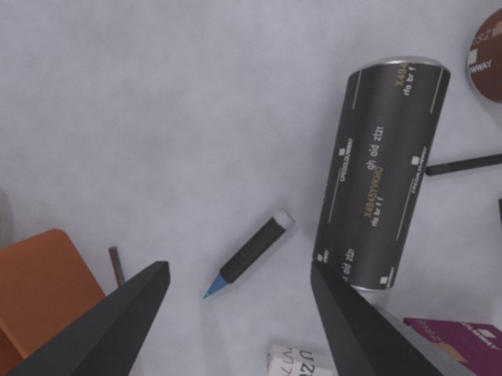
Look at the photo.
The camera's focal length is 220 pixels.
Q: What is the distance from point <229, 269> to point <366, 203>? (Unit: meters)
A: 0.108 m
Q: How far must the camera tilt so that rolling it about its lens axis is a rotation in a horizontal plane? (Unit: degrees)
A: 9°
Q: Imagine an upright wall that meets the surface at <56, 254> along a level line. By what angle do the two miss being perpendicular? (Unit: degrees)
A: 90°
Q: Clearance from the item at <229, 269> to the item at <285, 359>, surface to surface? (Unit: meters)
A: 0.072 m
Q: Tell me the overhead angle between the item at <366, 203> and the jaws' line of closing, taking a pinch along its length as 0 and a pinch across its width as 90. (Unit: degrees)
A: 81°
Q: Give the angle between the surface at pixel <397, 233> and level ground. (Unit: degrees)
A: 18°
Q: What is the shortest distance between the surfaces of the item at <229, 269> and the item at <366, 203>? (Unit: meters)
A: 0.017 m
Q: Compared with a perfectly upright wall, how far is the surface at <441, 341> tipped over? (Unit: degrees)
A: 0°
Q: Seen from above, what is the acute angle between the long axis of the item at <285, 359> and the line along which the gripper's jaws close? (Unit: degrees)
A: 15°
